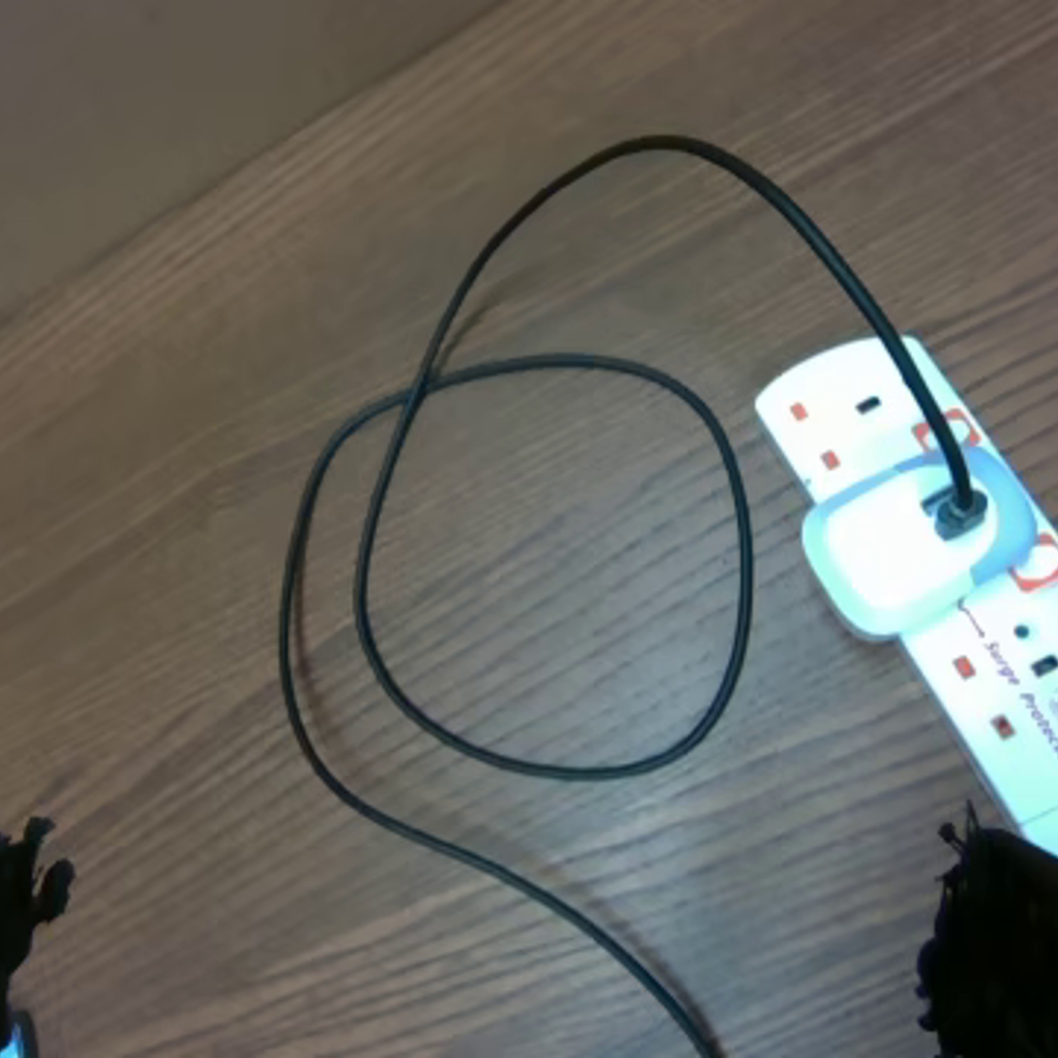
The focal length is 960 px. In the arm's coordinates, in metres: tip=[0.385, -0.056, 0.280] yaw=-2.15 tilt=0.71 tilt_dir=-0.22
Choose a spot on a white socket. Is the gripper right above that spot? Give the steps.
White socket: pixel (1044, 692)
Going straight down, the gripper lands at: (711, 783)
Error right in the picture ≈ 0.112 m
Error up in the picture ≈ 0.031 m
Picture right, in the arm's axes = (cos(yaw), sin(yaw)) = (cos(-2.15), sin(-2.15)) = (-0.547, -0.837)
Picture up, in the arm's axes = (-sin(yaw), cos(yaw)) = (0.837, -0.547)
Move = error right × picture right + error up × picture up = 0.112 × (-0.547, -0.837) + 0.031 × (0.837, -0.547) = (-0.035, -0.111) m
Goal = tip + move = (0.385, -0.056) + (-0.035, -0.111) = (0.350, -0.167) m
Length of the move = √((-0.035)² + (-0.111)²) = 0.116 m
Lined up (within 0.02 m)? 0.116 ≥ 0.02, so no
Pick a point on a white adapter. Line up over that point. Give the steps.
White adapter: pixel (894, 551)
Going straight down, the gripper lands at: (711, 783)
Error right in the picture ≈ 0.066 m
Error up in the picture ≈ 0.076 m
Picture right, in the arm's axes = (cos(yaw), sin(yaw)) = (cos(-2.15), sin(-2.15)) = (-0.547, -0.837)
Picture up, in the arm's axes = (-sin(yaw), cos(yaw)) = (0.837, -0.547)
Move = error right × picture right + error up × picture up = 0.066 × (-0.547, -0.837) + 0.076 × (0.837, -0.547) = (0.028, -0.097) m
Goal = tip + move = (0.385, -0.056) + (0.028, -0.097) = (0.413, -0.153) m
Length of the move = √(0.028² + (-0.097)²) = 0.101 m
Lined up already (within 0.02 m)? 0.101 ≥ 0.02, so no
